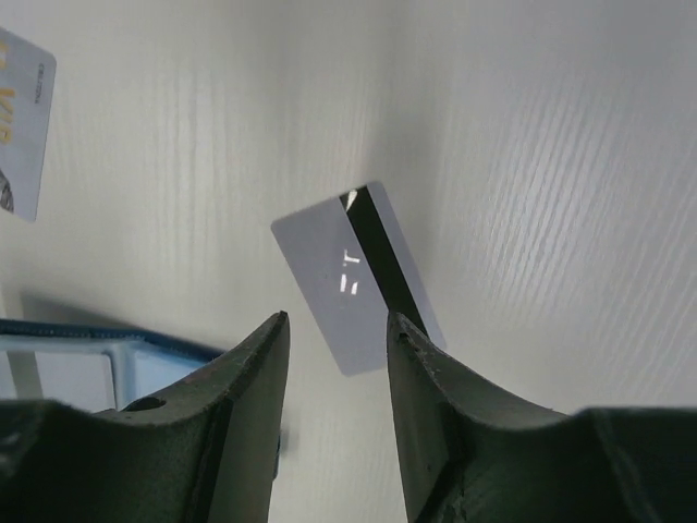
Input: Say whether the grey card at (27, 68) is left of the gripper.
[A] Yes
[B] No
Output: [A] Yes
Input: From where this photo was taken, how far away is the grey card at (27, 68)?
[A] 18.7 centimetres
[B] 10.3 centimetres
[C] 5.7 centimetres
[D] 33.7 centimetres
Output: [A] 18.7 centimetres
